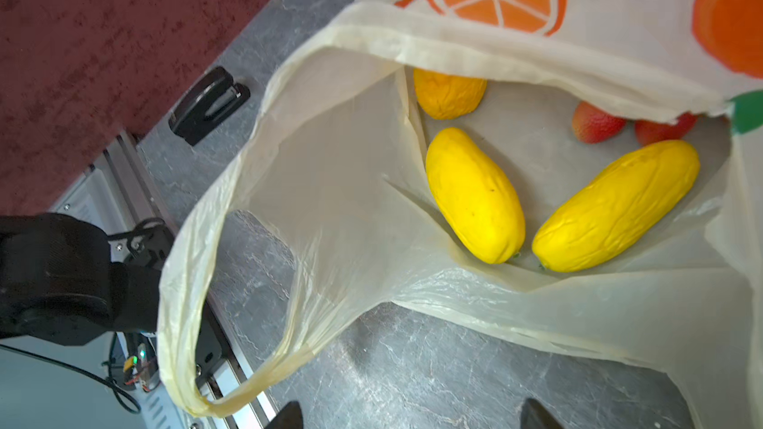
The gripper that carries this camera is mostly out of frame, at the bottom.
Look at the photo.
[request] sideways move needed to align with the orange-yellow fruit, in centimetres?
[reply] 3.4 cm right.
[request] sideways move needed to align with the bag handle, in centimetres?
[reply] 10.8 cm left.
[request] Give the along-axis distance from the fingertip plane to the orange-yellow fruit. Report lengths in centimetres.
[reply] 23.6 cm.
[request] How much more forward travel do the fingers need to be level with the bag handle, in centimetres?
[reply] 5.3 cm.
